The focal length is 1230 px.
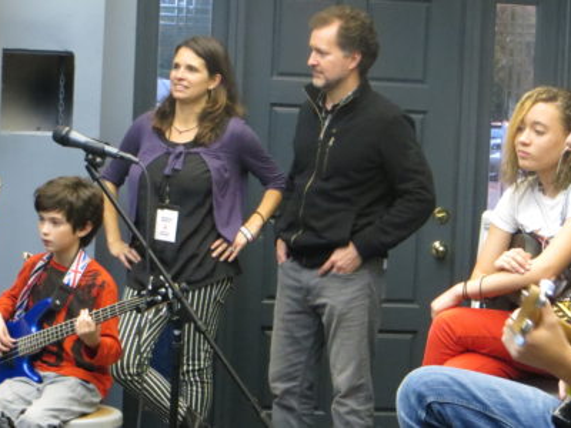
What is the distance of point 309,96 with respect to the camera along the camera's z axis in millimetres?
4575

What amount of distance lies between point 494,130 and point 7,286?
2305mm

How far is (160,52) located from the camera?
5.38 m

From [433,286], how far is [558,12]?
4.61ft

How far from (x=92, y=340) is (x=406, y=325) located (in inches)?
75.9

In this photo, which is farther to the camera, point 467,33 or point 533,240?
point 467,33

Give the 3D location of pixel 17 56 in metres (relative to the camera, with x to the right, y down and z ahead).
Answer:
(-1.10, -0.65, 5.07)

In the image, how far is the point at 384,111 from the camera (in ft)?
14.5

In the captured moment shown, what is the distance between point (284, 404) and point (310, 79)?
1589 mm

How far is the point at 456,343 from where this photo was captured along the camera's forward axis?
11.3ft

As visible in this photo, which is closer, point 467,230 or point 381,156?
point 381,156

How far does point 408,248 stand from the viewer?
5.57 meters

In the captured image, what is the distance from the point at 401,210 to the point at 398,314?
52.3 inches

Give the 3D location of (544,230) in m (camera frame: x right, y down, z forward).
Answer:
(0.77, 0.05, 3.69)

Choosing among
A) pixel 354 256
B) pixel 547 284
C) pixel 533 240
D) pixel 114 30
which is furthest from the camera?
pixel 114 30

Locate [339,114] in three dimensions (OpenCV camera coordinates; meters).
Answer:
(0.19, -0.36, 4.47)

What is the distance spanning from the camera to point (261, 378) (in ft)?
17.9

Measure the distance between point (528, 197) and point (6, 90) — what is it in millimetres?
2338

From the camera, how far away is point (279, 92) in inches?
214

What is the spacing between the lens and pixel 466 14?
5583 millimetres

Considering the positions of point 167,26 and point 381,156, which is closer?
point 381,156

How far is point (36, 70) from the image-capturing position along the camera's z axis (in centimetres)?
512

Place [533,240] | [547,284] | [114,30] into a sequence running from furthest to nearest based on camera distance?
[114,30]
[533,240]
[547,284]
